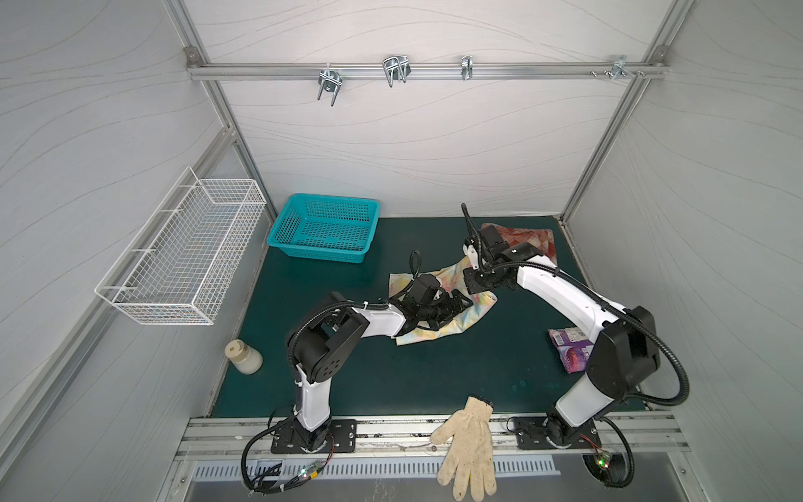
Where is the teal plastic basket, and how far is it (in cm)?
(323, 228), 120.5 cm
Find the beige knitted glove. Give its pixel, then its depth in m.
(469, 459), 0.719 m
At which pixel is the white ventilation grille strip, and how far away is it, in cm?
(504, 465), 72.0 cm
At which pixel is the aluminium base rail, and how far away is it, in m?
(207, 437), 0.764 m
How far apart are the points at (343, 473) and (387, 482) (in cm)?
10.6
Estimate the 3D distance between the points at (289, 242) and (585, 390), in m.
0.997
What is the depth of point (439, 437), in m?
0.750
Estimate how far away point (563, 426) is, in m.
0.662
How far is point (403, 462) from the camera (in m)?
0.720
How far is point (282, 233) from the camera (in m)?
1.094
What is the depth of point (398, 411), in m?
0.794
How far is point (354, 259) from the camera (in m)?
1.067
